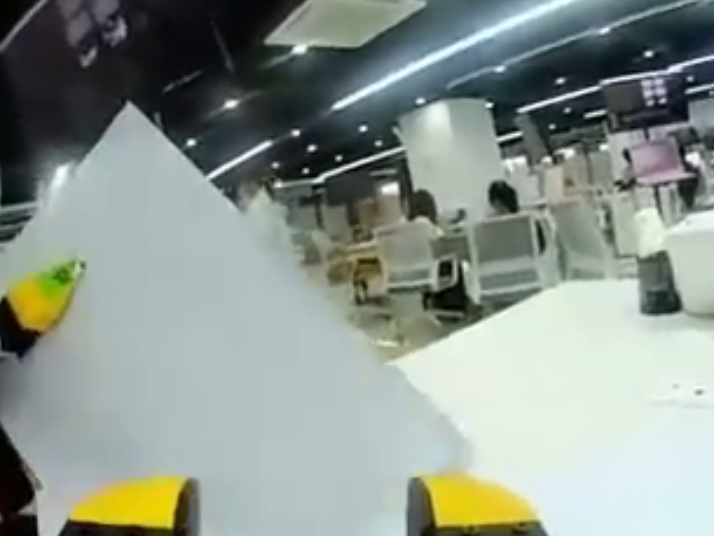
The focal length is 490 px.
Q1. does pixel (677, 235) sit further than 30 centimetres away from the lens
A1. Yes

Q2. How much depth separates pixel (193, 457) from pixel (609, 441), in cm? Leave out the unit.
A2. 15

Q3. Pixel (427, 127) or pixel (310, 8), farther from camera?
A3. pixel (427, 127)

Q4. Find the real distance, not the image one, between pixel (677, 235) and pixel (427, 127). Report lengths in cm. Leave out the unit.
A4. 515

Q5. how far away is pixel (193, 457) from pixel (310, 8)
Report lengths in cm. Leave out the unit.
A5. 317

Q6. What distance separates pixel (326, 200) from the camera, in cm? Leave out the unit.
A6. 511

